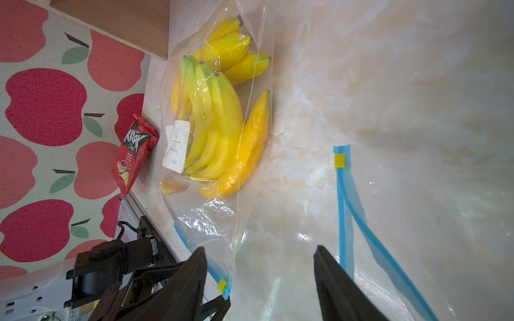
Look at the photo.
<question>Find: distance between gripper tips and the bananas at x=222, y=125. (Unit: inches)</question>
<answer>6.0 inches</answer>
